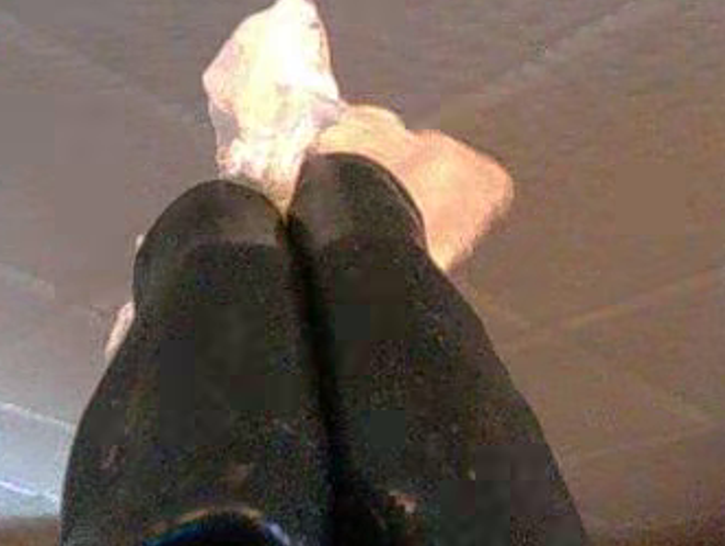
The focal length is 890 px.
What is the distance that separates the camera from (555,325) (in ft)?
0.915

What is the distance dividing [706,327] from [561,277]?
0.186 feet

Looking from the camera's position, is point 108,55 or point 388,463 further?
point 108,55

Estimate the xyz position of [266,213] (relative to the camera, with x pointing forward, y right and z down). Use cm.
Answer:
(8.5, -0.9, -0.6)

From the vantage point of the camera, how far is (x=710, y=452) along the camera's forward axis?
0.390 m

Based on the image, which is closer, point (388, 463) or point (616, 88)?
point (388, 463)

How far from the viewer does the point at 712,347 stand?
11.47 inches

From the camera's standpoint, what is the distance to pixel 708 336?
28.4 centimetres

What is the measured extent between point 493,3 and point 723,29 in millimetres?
43

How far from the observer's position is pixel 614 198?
0.708 ft

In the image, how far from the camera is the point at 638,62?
174mm

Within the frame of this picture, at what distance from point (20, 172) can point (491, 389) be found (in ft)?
0.560

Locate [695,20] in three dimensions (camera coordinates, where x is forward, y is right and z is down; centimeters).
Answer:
(16.4, 6.0, -4.6)

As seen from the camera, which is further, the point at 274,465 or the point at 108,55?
the point at 108,55

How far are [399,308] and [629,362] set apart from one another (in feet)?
0.826

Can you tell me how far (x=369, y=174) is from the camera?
101 millimetres

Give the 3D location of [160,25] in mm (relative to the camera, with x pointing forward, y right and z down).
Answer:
(162, -38, -47)

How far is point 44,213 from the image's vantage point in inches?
8.83

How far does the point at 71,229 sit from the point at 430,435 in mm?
191

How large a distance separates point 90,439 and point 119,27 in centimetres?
12.0

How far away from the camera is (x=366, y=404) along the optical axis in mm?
62
